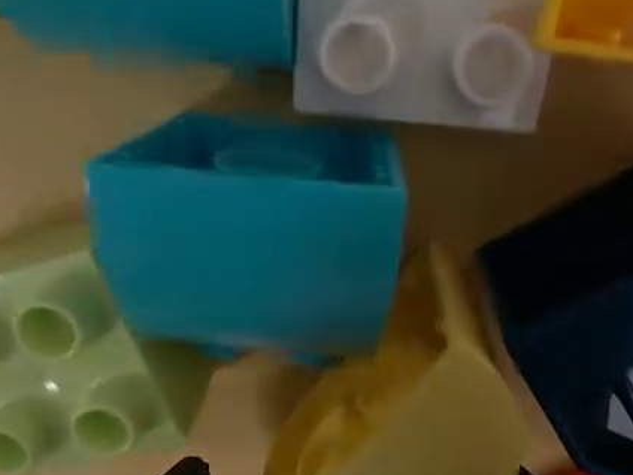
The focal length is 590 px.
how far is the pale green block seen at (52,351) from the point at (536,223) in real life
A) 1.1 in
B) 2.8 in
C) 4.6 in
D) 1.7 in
B)
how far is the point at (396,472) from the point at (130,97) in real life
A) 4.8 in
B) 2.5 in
B)
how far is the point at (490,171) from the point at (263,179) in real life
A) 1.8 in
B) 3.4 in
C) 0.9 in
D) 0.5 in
A)
